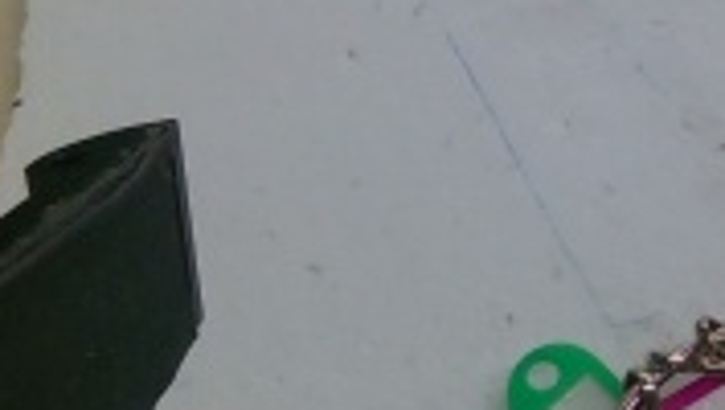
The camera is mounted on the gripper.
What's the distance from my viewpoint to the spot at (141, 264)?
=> roughly 8.4 cm
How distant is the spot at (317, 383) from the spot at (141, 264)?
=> roughly 12.5 cm
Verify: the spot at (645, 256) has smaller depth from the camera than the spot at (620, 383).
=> no
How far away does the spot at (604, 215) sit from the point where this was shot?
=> roughly 23.2 cm
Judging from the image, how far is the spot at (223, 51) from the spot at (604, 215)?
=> roughly 13.7 cm
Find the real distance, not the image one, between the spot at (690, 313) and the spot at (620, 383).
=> roughly 3.3 cm
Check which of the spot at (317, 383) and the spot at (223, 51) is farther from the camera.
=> the spot at (223, 51)
